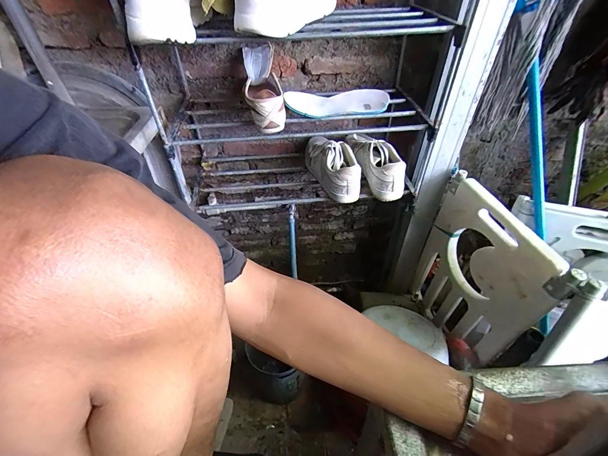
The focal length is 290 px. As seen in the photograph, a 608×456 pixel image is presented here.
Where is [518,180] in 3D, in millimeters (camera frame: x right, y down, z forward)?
(739, -164, 1008)

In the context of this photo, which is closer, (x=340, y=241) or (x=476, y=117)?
(x=476, y=117)

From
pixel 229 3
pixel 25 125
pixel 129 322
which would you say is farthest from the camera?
pixel 229 3

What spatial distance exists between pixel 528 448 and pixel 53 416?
332 mm

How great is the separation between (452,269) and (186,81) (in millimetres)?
924

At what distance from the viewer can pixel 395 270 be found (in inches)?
45.36

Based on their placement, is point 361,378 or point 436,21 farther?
point 436,21

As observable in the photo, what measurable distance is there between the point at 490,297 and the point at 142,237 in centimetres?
87.2

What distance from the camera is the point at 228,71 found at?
74.9cm

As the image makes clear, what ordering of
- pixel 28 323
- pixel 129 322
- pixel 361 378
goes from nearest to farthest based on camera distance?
pixel 28 323, pixel 129 322, pixel 361 378

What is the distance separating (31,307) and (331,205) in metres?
0.974

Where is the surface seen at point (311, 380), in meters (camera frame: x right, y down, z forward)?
(0.028, 0.552, 1.062)

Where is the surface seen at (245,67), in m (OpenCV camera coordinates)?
(-0.146, -0.399, 0.728)

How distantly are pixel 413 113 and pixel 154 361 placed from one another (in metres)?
0.709

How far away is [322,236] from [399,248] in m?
0.293

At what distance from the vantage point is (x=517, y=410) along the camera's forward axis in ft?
0.846

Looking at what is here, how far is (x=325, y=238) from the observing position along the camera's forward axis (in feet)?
3.791

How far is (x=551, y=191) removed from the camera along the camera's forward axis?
41.80 inches

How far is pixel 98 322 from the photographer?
118 millimetres

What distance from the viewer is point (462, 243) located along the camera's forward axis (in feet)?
4.104

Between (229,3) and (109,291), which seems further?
(229,3)

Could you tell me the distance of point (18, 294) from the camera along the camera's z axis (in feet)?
0.328

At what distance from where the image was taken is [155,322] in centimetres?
13.1
